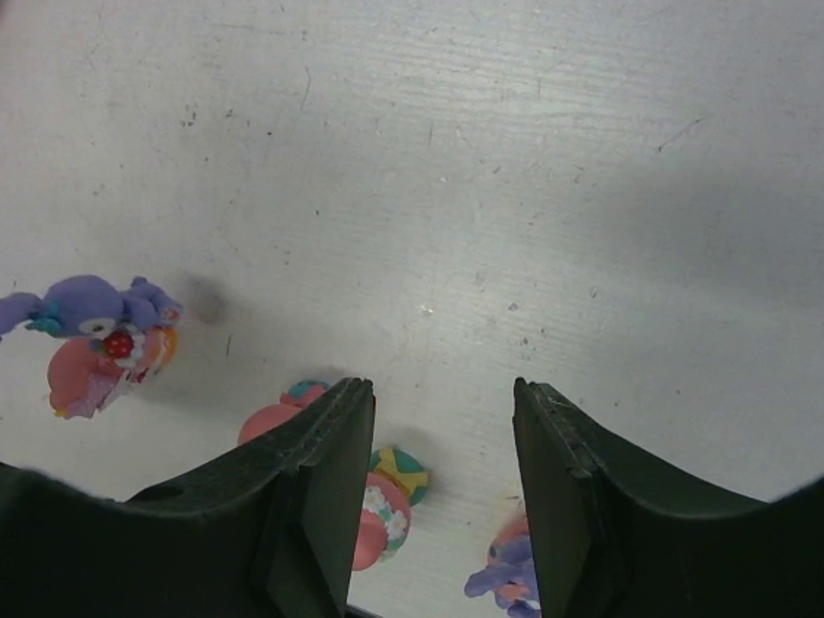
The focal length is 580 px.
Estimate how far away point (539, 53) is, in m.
0.250
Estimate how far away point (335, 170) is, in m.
0.290
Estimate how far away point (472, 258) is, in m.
0.278
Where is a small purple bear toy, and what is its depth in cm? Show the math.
Position in the image: (82, 305)
Edges: (81, 276), (81, 336)
Size in pixels = 336 - 276 = 60 px
True size ~ 2.7 cm
Depth = focal length * true size / size in pixels = 580 * 2.7 / 60 = 26.1 cm
